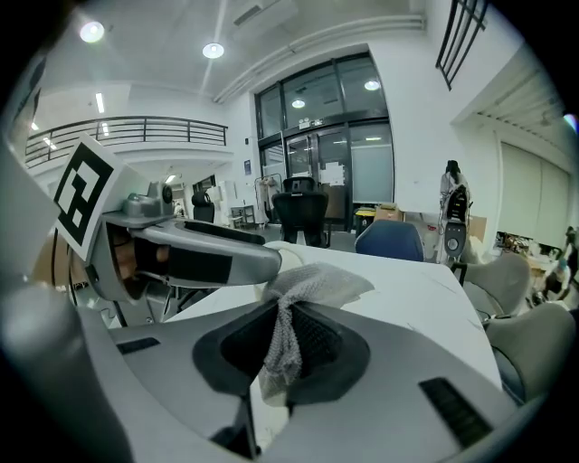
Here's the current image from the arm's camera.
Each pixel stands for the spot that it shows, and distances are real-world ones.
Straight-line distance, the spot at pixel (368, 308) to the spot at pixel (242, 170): 460 cm.
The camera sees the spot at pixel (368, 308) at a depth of 26 cm.
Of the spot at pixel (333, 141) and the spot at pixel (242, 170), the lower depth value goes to the spot at pixel (333, 141).
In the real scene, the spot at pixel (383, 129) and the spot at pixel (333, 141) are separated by 110 cm, point to point.
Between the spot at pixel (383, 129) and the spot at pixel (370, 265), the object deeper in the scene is the spot at pixel (383, 129).
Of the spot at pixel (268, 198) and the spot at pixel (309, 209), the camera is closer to the spot at pixel (309, 209).
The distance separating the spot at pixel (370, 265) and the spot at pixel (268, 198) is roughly 337 cm.
